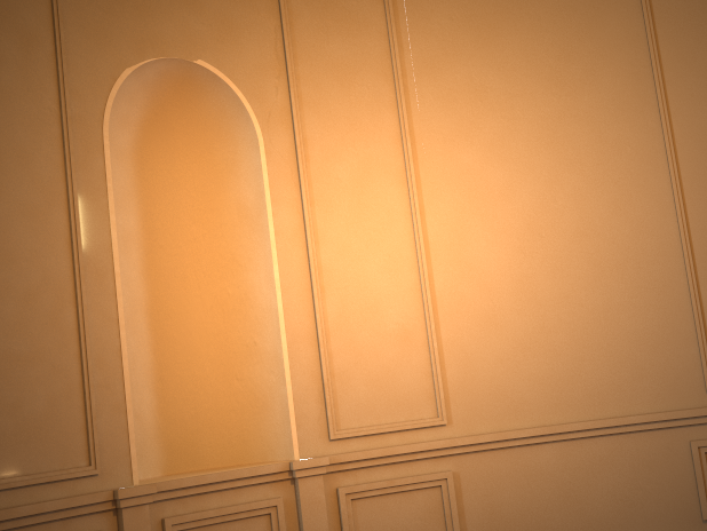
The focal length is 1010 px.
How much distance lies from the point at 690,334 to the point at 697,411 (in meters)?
0.44

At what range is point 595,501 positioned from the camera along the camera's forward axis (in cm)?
585

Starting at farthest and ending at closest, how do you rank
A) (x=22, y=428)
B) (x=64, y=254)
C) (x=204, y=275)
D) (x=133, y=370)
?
(x=204, y=275) > (x=133, y=370) > (x=64, y=254) > (x=22, y=428)

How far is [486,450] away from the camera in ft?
19.3

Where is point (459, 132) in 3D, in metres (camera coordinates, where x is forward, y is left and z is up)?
(6.13, -0.64, 0.81)

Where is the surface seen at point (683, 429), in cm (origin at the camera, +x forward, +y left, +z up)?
(583, -190, -95)

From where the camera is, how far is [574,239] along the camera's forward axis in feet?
19.8

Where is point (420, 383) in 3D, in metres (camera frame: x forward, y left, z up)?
(5.86, -0.39, -0.68)

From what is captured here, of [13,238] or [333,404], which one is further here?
[333,404]

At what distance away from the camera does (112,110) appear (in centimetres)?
559

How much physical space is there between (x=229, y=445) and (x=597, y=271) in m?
2.38

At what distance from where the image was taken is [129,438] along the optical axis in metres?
5.02

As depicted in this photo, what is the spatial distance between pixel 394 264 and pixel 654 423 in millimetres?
1764

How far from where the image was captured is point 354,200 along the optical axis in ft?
19.5

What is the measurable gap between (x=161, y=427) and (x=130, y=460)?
24.9 inches

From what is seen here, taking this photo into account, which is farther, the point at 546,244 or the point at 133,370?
the point at 546,244

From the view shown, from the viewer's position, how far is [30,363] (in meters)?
4.71

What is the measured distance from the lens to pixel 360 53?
20.0 ft

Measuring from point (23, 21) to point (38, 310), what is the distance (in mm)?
1441

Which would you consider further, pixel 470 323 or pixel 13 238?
pixel 470 323

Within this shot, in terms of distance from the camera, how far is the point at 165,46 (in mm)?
5568

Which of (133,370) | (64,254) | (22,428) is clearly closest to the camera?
(22,428)

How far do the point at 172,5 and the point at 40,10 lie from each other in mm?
798
